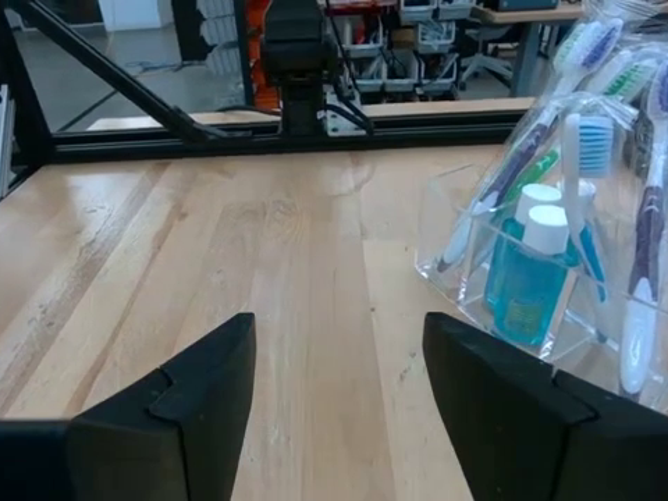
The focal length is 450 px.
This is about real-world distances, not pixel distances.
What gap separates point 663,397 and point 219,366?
29.6cm

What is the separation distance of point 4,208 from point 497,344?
57.6 cm

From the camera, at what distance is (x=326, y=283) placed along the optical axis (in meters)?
0.367

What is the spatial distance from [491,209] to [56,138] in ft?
1.918

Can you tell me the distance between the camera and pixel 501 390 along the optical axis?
0.075 metres

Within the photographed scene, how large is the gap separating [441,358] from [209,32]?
2688 millimetres

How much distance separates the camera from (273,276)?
0.375 meters

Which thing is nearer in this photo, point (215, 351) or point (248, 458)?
point (215, 351)

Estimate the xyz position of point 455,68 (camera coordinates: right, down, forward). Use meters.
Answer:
(0.553, -0.835, 2.115)

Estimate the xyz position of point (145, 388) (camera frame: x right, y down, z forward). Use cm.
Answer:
(-2.8, 2.1, 6.5)

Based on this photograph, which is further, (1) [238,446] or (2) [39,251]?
(2) [39,251]

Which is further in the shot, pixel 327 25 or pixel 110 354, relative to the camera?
pixel 327 25

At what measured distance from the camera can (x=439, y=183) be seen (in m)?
0.502

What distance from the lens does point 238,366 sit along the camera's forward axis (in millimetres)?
83

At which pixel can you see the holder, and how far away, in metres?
[546, 301], 0.288 metres

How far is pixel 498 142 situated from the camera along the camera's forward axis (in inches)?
23.31

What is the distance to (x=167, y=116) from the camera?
0.555 meters

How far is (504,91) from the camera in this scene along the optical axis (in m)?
3.267
